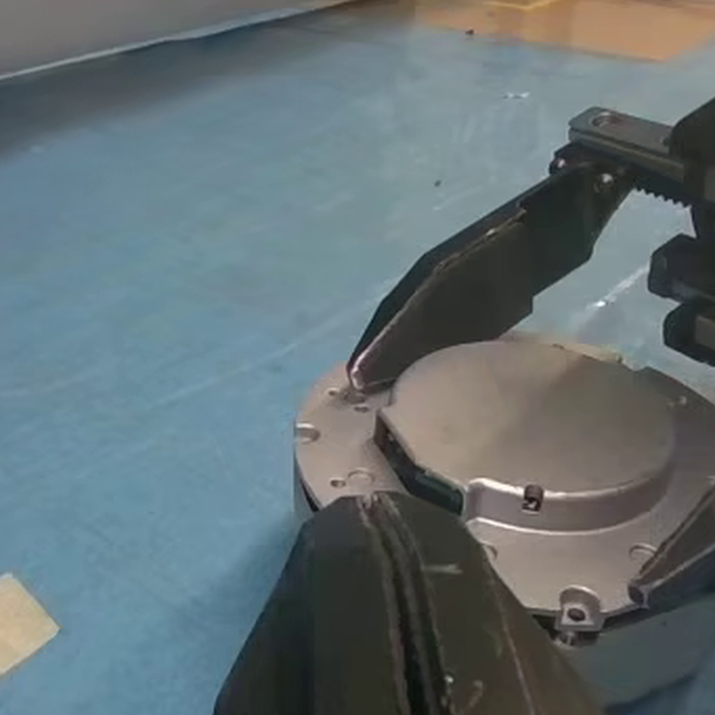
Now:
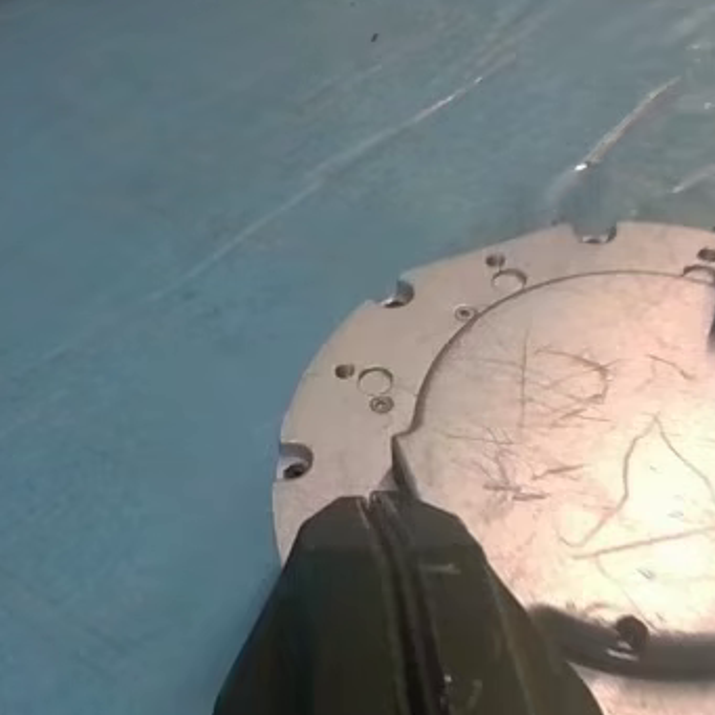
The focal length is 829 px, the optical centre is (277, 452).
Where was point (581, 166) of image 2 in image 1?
[601, 303]
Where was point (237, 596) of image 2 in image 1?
hidden
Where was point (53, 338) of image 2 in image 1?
[167, 389]
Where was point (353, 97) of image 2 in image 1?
[415, 230]
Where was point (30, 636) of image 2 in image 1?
[150, 600]
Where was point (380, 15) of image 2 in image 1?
[441, 166]
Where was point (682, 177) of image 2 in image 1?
hidden
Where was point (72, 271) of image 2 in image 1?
[182, 340]
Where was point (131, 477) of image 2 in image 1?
[229, 497]
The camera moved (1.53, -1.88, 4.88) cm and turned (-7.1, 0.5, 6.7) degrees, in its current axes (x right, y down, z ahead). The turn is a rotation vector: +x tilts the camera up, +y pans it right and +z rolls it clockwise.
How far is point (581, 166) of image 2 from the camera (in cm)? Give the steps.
In image 1: (601, 303)
Lens distortion: small
Without the rotation = (601, 303) rotated by (7.1, -0.5, -6.7) degrees = (577, 157)
Shift in y = 157 - 166 = -9 px, too small to triangulate
Depth ≈ 23.9 cm
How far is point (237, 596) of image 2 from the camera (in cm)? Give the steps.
In image 1: hidden, so can't triangulate
Depth ≈ 14.7 cm
